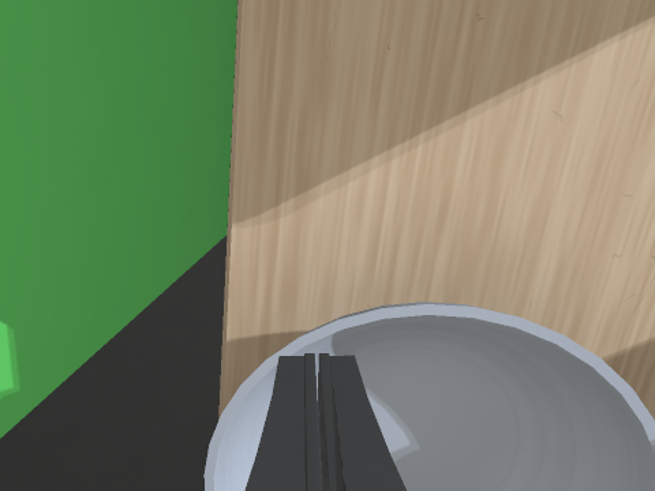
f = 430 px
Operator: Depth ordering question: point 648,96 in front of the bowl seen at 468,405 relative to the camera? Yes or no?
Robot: Yes.
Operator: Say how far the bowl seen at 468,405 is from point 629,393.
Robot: 52 millimetres.
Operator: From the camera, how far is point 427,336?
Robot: 144 millimetres.
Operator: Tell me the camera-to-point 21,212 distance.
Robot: 283 millimetres.
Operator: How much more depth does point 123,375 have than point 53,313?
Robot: 607 millimetres.
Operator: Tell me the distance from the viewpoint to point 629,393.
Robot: 115 millimetres.
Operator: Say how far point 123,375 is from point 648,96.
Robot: 1031 millimetres.
